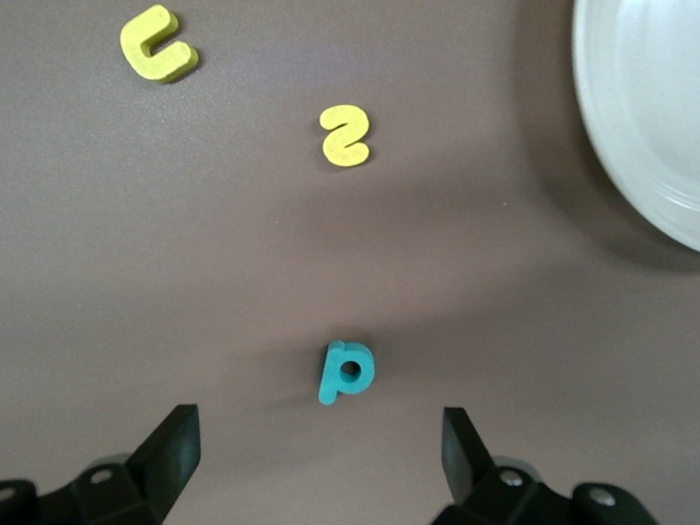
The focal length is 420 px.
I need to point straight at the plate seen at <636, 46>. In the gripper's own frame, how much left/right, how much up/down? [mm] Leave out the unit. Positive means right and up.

126, 146

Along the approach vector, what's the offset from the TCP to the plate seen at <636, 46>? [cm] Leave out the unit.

2.2

